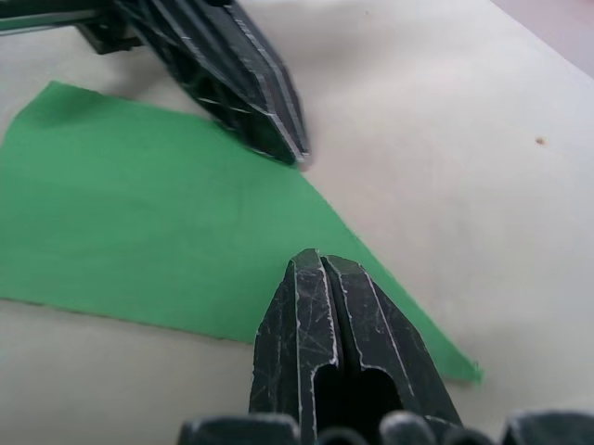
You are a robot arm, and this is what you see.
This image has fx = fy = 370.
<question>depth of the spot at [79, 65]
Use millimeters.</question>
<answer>approx. 135 millimeters</answer>
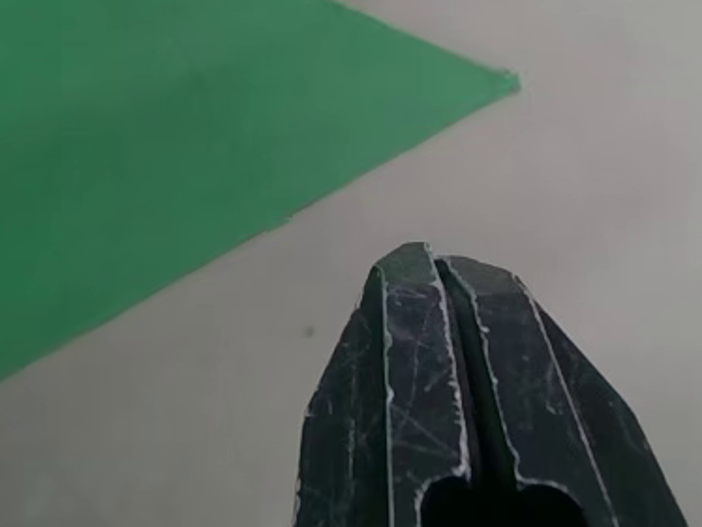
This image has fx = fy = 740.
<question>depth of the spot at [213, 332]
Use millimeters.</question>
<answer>approx. 137 millimeters</answer>
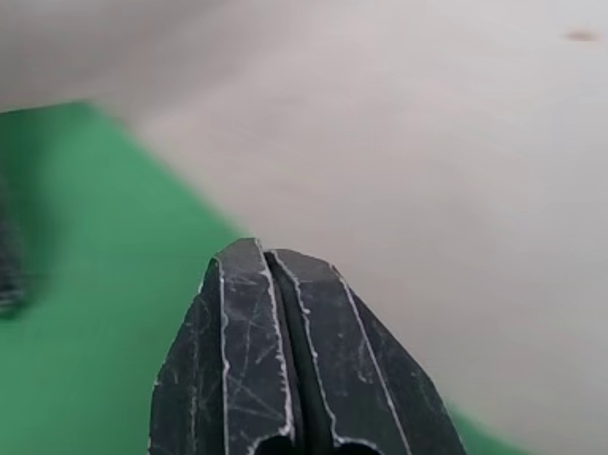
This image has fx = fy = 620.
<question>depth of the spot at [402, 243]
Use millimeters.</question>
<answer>approx. 111 millimeters</answer>
